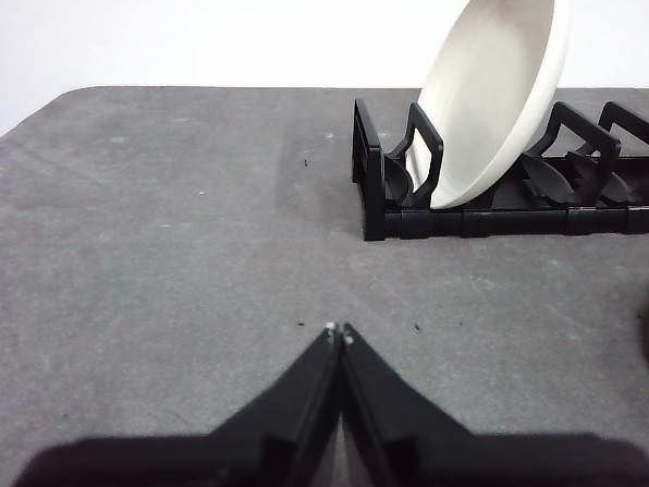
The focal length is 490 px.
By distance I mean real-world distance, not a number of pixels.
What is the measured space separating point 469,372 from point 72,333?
23.3cm

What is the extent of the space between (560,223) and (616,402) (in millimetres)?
173

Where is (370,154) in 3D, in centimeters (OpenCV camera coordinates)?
(3.4, -6.6, 36.1)

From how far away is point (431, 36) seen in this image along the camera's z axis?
2.337ft

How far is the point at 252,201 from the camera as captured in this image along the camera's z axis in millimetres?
440

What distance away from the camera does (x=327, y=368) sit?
0.104m

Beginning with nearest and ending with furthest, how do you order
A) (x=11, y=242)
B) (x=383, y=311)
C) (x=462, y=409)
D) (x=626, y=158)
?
(x=462, y=409)
(x=383, y=311)
(x=11, y=242)
(x=626, y=158)

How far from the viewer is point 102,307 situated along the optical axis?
321mm

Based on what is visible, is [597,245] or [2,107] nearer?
[597,245]

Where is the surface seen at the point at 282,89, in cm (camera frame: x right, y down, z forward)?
(-6.1, -22.4, 72.2)

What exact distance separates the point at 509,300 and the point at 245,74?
0.553 meters

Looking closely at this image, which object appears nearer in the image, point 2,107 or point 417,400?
point 417,400

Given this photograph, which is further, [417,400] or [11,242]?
[11,242]

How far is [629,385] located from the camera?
0.882 feet

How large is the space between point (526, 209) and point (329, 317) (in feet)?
0.632

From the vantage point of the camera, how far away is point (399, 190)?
0.417 m

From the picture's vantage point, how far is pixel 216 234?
0.393 meters

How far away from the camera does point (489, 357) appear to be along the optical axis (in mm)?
285

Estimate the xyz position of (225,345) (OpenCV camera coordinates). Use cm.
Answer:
(-5.8, 6.0, 29.2)

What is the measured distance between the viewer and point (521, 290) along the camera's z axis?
1.104 feet

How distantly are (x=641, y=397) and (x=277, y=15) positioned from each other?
0.635 m

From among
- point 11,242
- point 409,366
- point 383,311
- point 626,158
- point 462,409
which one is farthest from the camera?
point 626,158

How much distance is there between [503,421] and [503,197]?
0.235m
